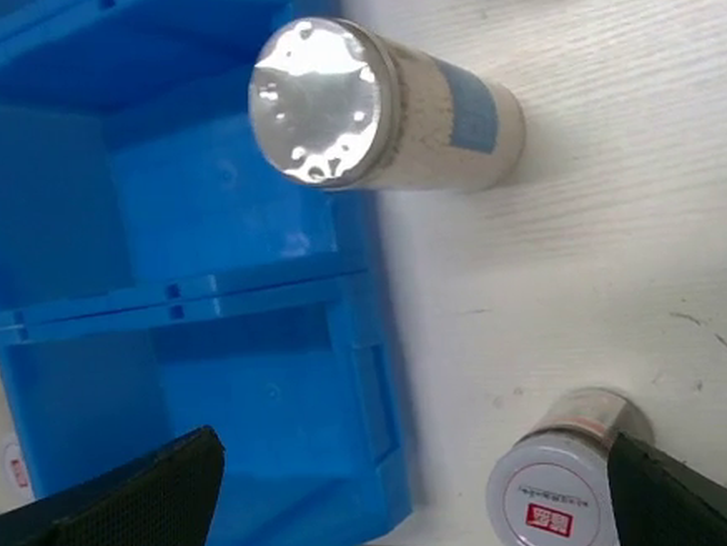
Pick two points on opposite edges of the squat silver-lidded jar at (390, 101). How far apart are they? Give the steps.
Real size ≈ 5.6 cm
Opposite edges: (355, 187), (412, 50)
Apparent size = √((412 − 355)² + (187 − 50)²) = 148 px
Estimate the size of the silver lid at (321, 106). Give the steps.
Real size ≈ 5.4 cm
Opposite edges: (321, 19), (321, 185)
Apparent size = 185 − 19 = 166 px
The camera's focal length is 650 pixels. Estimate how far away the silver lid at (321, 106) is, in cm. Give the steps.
Distance from the camera = focal length × real size ÷ apparent size = 650 × 5.4 ÷ 166 = 21.1 cm
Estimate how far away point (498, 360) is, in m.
0.385
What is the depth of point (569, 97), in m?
0.333
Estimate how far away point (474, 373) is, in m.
0.393
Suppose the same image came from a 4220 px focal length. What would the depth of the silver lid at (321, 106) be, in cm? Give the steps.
Distance from the camera = focal length × real size ÷ apparent size = 4220 × 5.4 ÷ 166 = 137.3 cm
